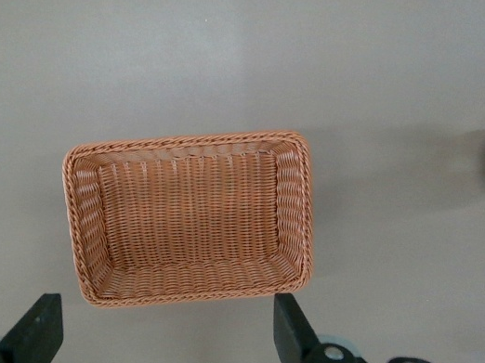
Relative to my fingertips, how far to the side is the brown basket at (x=189, y=288)? Use centimetres. Answer in JSON. Positive means left.
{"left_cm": -0.6}
How much further along its pointing direction must the tool tip go to reach the level of the brown basket at (x=189, y=288)? Use centimetres. Answer in JSON.
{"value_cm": 36.7}
